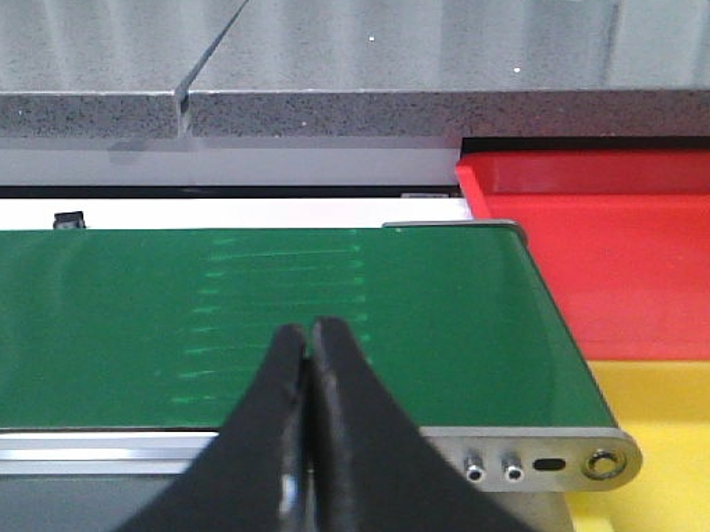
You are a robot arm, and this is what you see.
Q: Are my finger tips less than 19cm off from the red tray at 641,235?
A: No
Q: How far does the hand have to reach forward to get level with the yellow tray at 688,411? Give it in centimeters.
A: ~17.8cm
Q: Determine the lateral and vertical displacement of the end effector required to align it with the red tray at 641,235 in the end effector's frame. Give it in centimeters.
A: Right 23.6cm, down 13.5cm
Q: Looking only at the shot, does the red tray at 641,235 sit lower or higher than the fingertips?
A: Higher
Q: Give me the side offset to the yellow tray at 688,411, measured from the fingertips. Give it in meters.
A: Right 0.180m
